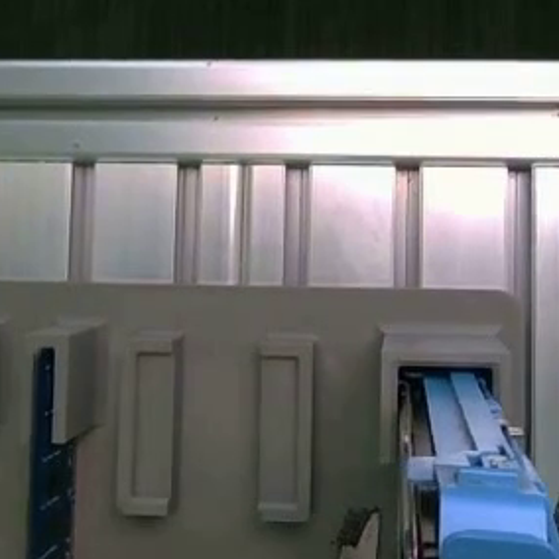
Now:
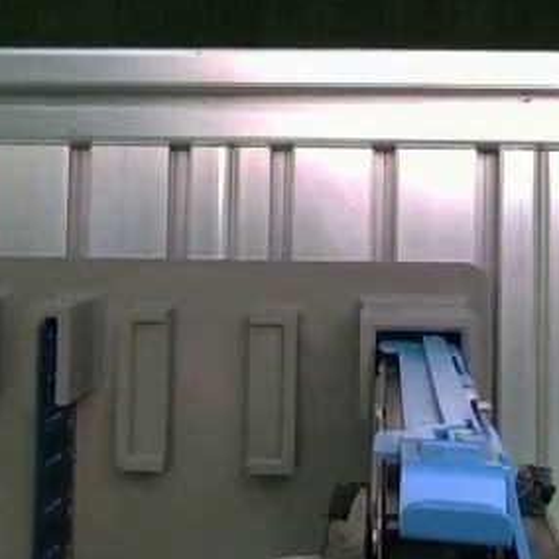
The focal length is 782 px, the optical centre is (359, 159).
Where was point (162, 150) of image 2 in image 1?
[170, 168]
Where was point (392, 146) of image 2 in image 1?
[416, 164]
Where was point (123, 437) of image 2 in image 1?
[125, 478]
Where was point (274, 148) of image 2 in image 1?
[289, 166]
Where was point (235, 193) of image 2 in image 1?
[247, 215]
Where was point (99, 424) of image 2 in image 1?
[100, 462]
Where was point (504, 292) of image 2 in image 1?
[539, 322]
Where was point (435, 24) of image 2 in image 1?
[458, 42]
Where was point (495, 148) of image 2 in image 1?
[527, 166]
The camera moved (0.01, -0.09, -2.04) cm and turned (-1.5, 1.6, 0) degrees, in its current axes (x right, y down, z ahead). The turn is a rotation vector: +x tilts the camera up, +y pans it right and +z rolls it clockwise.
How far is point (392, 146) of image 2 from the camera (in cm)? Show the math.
In image 1: (416, 164)
Lens distortion: small
With the camera's turn undone = (416, 164) rotated by (1.5, -1.6, 0) degrees = (394, 144)
Disparity in x = 394 − 392 = 2 px, too small to triangulate
Depth by eye ≈ 29.5 cm
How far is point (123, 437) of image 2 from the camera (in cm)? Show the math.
In image 1: (125, 478)
Lens distortion: small
With the camera's turn undone = (125, 478) rotated by (1.5, -1.6, 0) degrees = (104, 457)
Disparity in y = 457 − 437 = 20 px
Pixels from centre = 457 − 159 = 298 px
Depth = (focal length × move down − pixels from centre × move ahead) ÷ disparity = (782 × (-0.09) − 298 × (-2.04)) ÷ 20 = (-70.38 − (-607.92)) ÷ 20 = 537.54 ÷ 20 = 26.9 cm
